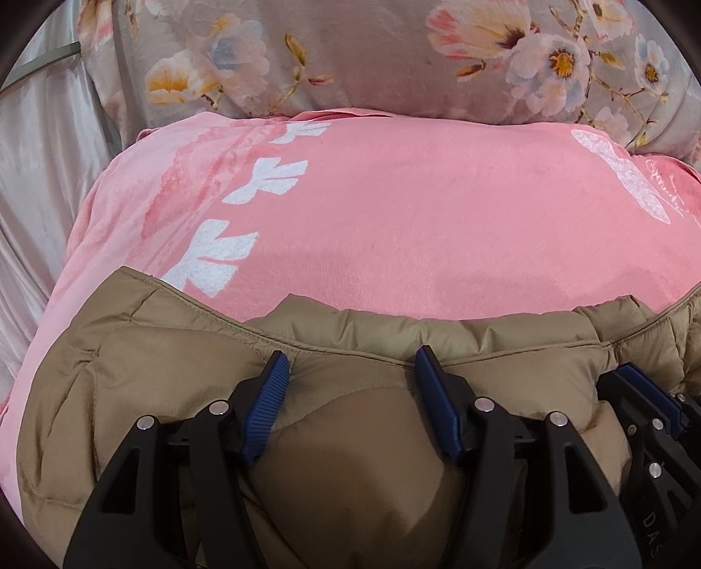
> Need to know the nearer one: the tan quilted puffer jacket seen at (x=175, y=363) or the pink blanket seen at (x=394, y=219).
The tan quilted puffer jacket
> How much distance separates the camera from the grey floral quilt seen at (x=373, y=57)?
31.9 centimeters
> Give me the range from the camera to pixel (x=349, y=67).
34.4 centimeters
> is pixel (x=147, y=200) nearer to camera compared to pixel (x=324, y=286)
Nope
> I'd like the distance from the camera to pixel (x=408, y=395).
10.0 centimeters
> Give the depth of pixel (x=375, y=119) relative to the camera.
40.2 centimeters
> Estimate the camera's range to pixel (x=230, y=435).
6.5 centimeters
